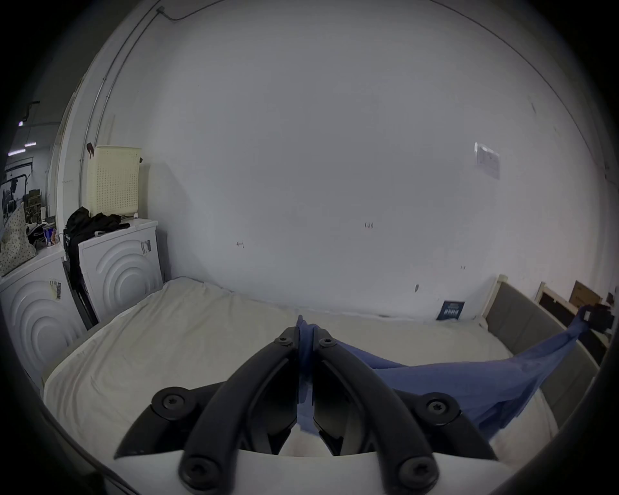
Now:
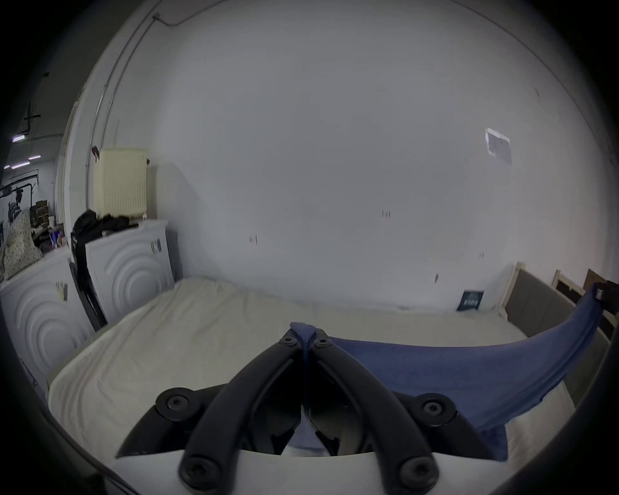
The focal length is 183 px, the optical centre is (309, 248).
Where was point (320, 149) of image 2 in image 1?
[309, 159]
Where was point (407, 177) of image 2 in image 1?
[392, 190]
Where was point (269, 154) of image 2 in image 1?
[258, 162]
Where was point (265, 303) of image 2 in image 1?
[250, 306]
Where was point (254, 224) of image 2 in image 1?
[242, 229]
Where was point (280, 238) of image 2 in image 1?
[266, 244]
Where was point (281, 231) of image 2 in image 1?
[267, 237]
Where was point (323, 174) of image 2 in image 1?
[309, 184]
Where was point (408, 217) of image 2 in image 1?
[391, 228]
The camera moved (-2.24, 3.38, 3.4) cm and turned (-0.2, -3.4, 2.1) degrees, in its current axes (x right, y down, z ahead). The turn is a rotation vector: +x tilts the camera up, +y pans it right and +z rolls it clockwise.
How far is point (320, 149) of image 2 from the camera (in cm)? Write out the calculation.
In image 1: (309, 159)
Lens distortion: too large to triangulate
Depth by eye ≈ 76.1 cm
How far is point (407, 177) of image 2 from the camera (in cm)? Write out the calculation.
In image 1: (392, 190)
Lens distortion: too large to triangulate
Depth by eye ≈ 71.6 cm
